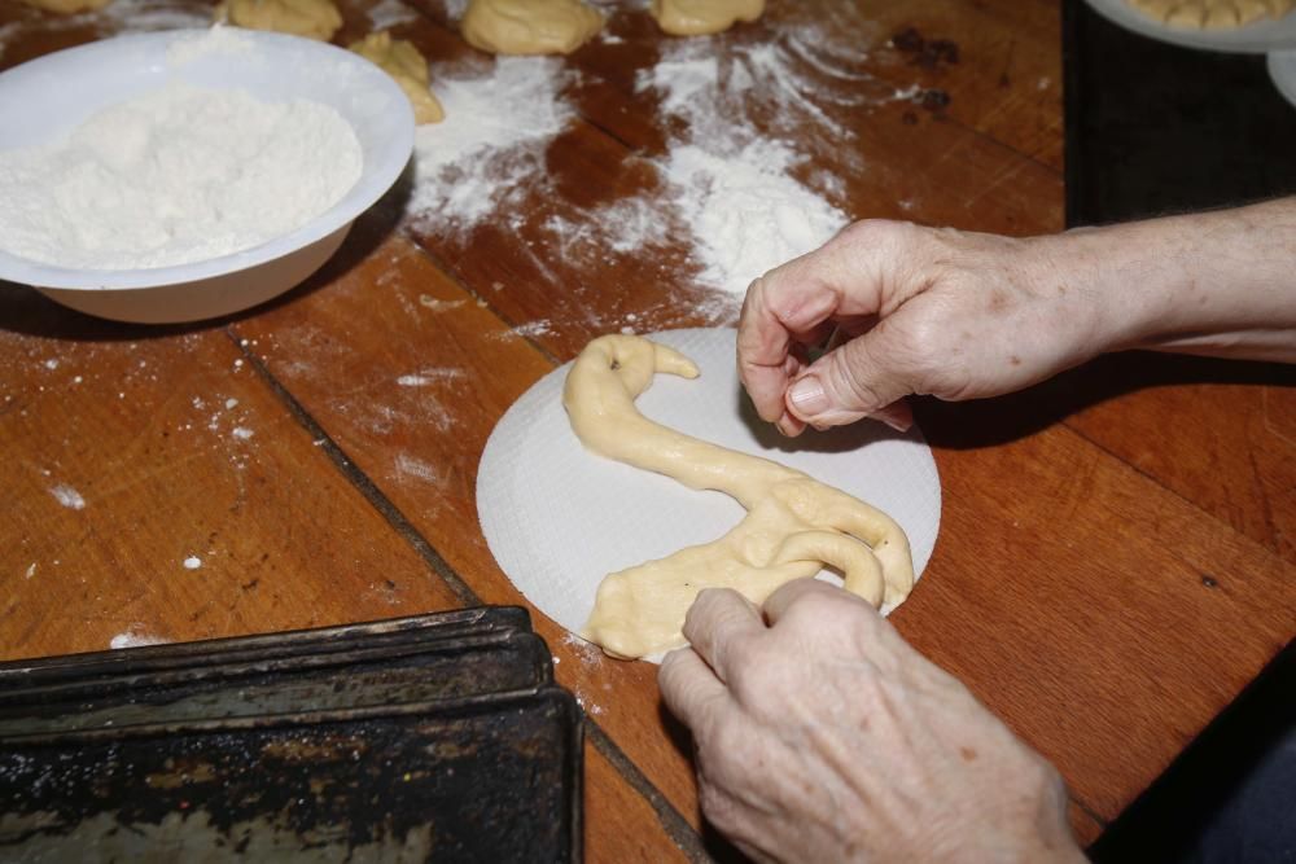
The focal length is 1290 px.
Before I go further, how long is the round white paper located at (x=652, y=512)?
15.9 cm
